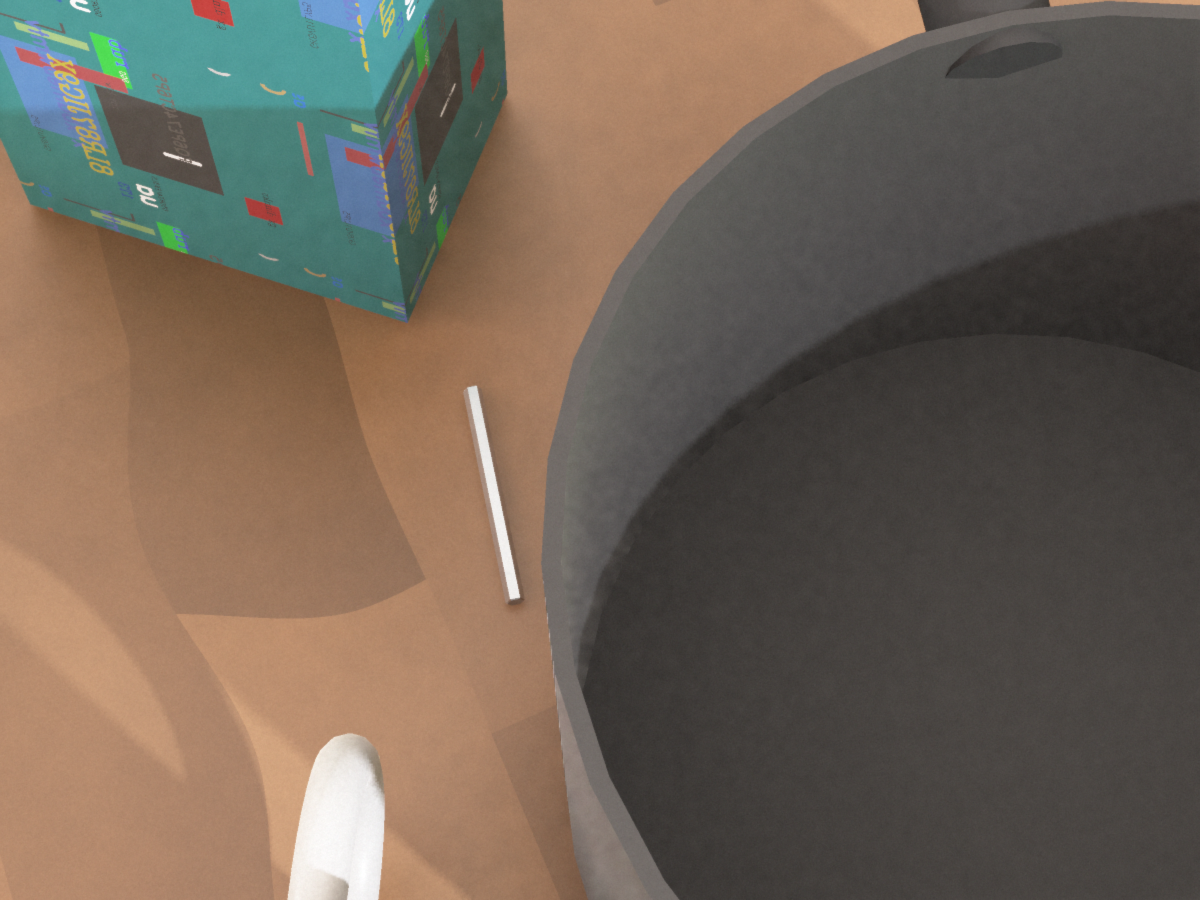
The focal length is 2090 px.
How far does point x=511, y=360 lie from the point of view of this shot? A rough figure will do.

around 46 centimeters

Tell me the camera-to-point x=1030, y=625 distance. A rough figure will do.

around 43 centimeters

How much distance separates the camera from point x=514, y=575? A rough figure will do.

around 43 centimeters

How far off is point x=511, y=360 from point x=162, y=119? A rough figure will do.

around 9 centimeters

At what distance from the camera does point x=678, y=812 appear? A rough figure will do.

around 41 centimeters

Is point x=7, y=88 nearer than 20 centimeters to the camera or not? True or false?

false

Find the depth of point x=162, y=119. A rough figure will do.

around 42 centimeters

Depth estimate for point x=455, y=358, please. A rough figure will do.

around 46 centimeters

